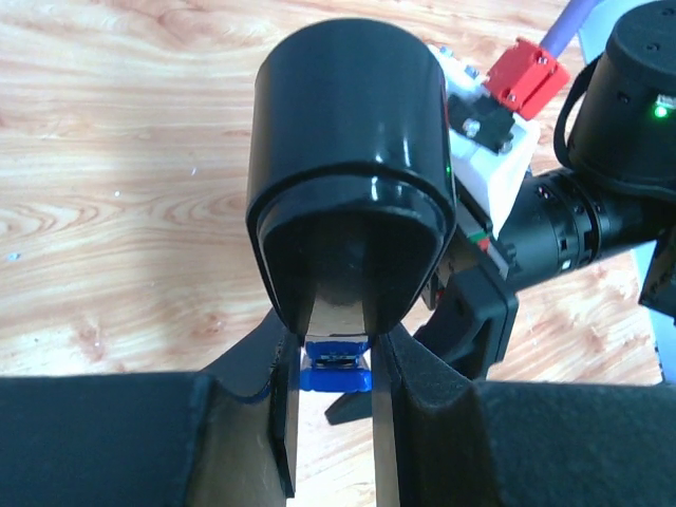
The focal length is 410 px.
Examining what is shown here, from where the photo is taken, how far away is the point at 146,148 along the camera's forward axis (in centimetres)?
34.7

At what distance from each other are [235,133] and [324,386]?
306 millimetres

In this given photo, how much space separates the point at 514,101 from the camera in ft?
0.438

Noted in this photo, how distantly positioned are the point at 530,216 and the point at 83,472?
0.206 meters

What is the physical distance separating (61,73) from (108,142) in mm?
62

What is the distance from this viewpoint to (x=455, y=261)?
18.4cm

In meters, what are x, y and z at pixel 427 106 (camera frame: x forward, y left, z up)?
(0.066, -0.013, 0.024)

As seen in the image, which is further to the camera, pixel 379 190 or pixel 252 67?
pixel 252 67

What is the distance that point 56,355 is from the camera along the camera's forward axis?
0.980 ft

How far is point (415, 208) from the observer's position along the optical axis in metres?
0.063

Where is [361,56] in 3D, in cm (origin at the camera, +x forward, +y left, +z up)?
(6.4, -0.3, 3.1)

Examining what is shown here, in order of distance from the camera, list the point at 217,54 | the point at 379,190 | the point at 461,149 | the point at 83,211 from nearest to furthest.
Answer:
the point at 379,190, the point at 461,149, the point at 83,211, the point at 217,54

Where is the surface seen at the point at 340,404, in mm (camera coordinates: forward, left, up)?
(217, 2, -77)

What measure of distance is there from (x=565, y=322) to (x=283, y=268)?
61.1cm

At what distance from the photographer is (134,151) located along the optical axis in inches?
13.49

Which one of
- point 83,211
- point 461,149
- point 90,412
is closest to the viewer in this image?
point 90,412

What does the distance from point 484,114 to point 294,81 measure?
0.093 meters

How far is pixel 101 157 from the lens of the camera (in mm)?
330

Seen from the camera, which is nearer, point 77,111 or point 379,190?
point 379,190

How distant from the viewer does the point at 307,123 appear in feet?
0.203

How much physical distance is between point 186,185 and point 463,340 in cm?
28.8

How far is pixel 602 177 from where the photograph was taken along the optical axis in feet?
0.614

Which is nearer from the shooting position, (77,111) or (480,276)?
(480,276)
